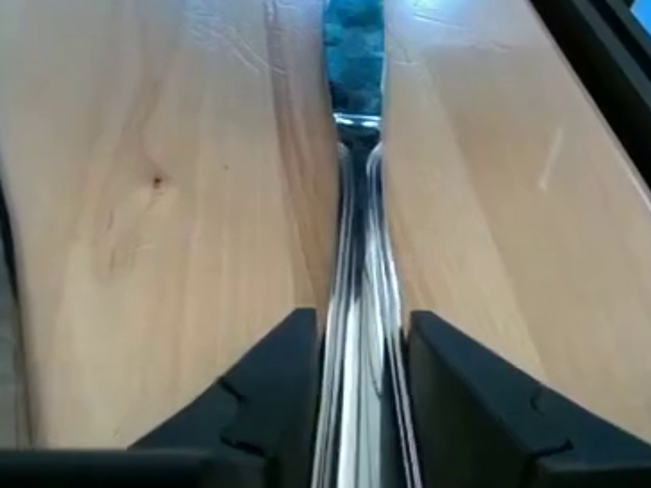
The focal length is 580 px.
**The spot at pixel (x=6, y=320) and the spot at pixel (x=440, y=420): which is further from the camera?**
The spot at pixel (x=6, y=320) is farther.

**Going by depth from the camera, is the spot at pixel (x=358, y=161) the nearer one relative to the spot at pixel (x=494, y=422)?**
no

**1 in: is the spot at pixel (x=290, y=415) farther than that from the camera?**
yes

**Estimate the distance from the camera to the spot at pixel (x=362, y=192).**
Maybe 6.1 in.

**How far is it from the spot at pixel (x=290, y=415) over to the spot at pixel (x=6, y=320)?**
Roughly 3.3 in in a straight line.

